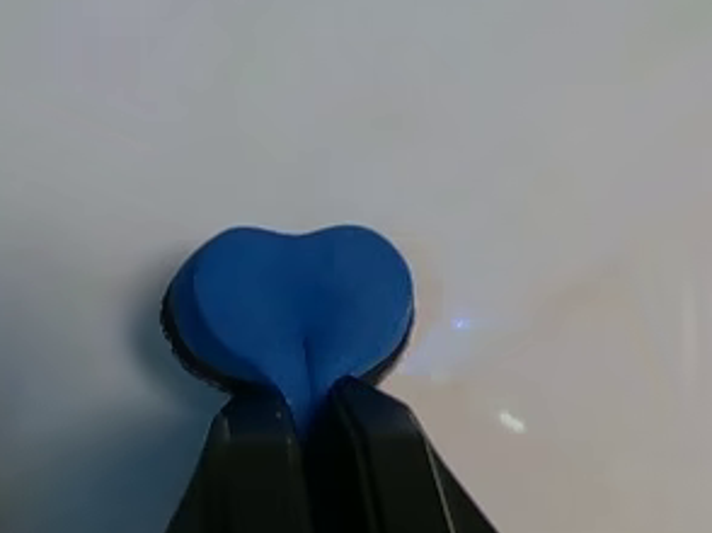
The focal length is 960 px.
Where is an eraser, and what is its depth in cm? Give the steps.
Position in the image: (294, 304)
Edges: (196, 251), (391, 365)
Size in the image = √((391 − 196)² + (365 − 251)²) = 226 px
Real size ≈ 3.3 cm
Depth = focal length × real size ÷ size in the image = 960 × 3.3 ÷ 226 = 14.0 cm
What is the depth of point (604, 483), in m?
0.165
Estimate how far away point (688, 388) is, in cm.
16.7
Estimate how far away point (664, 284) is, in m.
0.169
